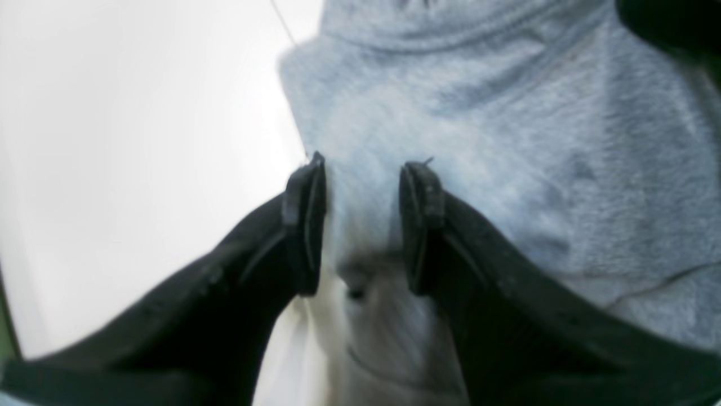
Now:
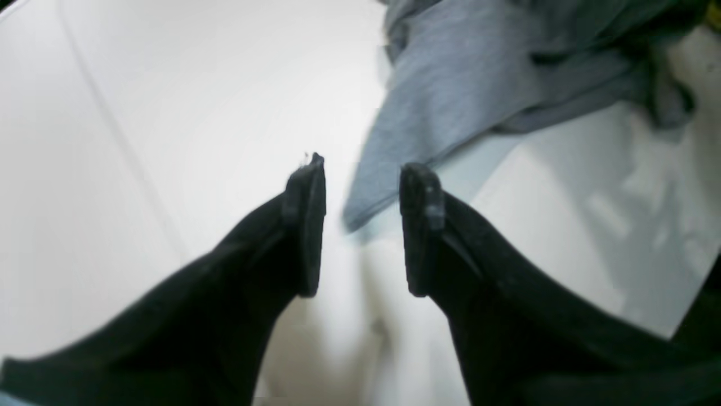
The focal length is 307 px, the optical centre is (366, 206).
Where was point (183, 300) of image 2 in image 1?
on the gripper
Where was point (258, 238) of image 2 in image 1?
on the gripper
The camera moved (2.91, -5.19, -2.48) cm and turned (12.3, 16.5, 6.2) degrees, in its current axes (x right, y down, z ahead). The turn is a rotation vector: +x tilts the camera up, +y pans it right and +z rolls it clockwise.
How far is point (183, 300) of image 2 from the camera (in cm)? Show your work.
Match in image 1: it moves with the camera, so can't triangulate
Depth ~ 5.8 cm
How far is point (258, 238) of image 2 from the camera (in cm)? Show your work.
Match in image 1: it moves with the camera, so can't triangulate
Depth ~ 7.5 cm
